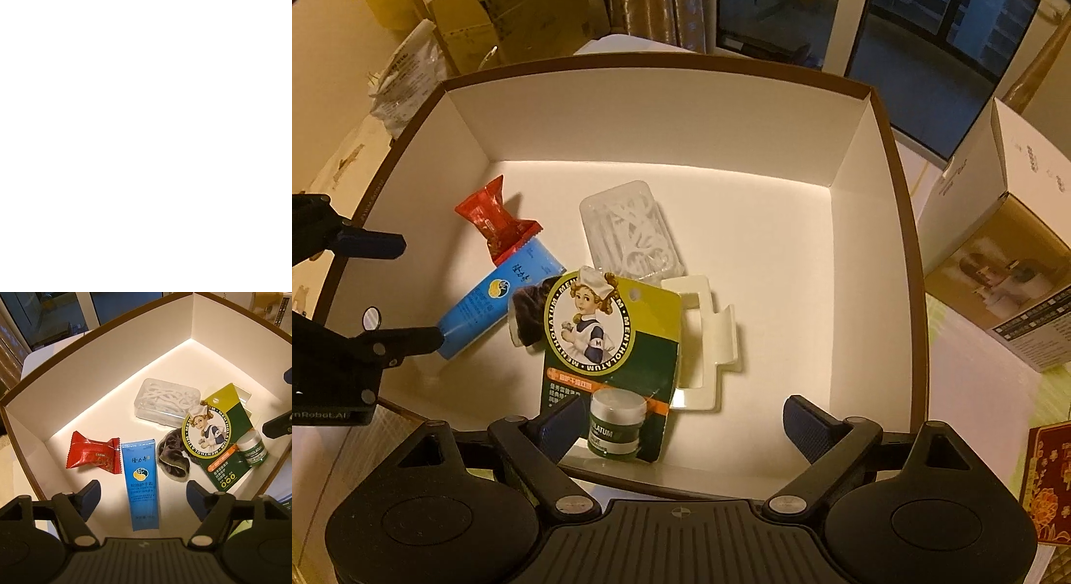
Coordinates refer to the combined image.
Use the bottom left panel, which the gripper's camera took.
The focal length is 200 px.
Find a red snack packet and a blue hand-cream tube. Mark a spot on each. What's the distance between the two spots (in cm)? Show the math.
Red snack packet: at (91, 454), depth ≈ 23.3 cm
Blue hand-cream tube: at (140, 482), depth ≈ 22.9 cm
Gap in the image plane ≈ 6.7 cm
Depth gap = 23.3 - 22.9 = 0.4 cm
Distance = √(gap in the image plane² + depth gap²) = √(6.7² + 0.4²) = 6.7 cm
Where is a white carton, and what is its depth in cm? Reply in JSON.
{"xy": [254, 294], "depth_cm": 23.2}
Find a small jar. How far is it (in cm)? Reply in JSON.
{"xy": [253, 448], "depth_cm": 20.4}
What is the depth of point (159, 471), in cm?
24.5
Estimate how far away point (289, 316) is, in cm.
28.6
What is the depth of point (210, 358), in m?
0.323
